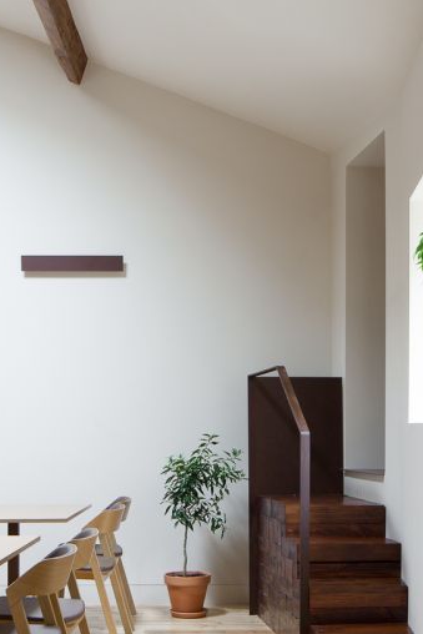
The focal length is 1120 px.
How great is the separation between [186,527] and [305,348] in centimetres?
149

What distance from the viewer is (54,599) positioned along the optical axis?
4.07m

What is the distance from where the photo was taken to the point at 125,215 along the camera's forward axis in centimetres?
761

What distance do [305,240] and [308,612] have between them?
9.63ft

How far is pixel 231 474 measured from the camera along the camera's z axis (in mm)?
7188

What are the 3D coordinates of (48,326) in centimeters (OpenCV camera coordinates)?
(-109, 6, 755)

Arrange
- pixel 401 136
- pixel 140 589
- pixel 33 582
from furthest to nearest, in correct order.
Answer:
pixel 140 589 > pixel 401 136 > pixel 33 582

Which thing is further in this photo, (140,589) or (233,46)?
(140,589)

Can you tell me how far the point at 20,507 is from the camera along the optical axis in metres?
6.44

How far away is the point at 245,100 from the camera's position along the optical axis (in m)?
7.22

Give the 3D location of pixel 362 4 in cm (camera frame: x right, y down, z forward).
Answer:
(68, -140, 507)

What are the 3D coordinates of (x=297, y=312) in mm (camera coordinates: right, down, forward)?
(589, -29, 7664)

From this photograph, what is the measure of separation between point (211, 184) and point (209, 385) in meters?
1.37

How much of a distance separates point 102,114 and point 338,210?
172 cm

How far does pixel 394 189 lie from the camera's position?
599cm

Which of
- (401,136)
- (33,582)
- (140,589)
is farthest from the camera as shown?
(140,589)

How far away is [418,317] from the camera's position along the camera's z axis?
18.3ft

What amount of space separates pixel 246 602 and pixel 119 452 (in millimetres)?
1316

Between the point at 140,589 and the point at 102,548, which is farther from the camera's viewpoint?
the point at 140,589

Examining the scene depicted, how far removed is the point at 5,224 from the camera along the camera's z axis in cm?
757

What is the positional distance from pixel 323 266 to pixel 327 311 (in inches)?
12.2

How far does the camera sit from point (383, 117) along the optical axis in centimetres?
633

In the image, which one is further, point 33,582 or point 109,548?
point 109,548
